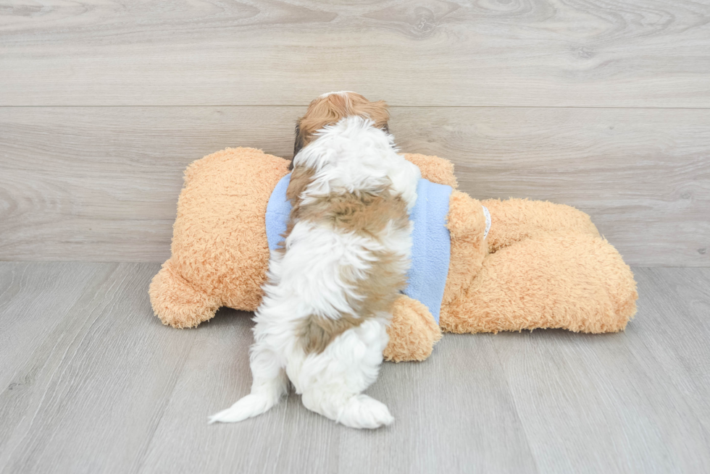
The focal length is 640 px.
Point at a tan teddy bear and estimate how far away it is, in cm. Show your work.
Pixel: (479, 274)
Edge pixels: (174, 234), (635, 281)
Span in the image = sqrt((635 - 174)**2 + (281 - 234)**2) = 463 px
Actual span ~ 42.0 cm
Depth = focal length * actual span / span in the image = 640 * 42.0 / 463 = 58.1 cm
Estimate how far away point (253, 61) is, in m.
0.62
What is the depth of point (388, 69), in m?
0.62
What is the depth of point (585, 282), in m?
0.57
